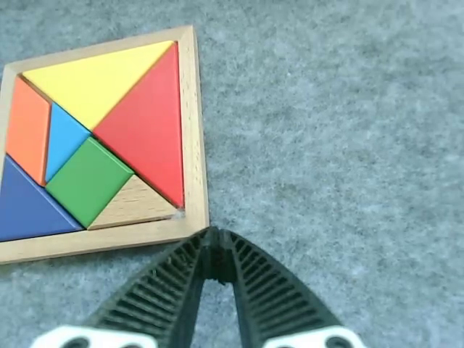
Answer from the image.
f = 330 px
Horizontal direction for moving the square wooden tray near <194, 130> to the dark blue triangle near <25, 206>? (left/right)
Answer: left
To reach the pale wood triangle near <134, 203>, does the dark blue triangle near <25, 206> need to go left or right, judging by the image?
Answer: right
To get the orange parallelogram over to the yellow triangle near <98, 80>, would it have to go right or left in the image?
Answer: right
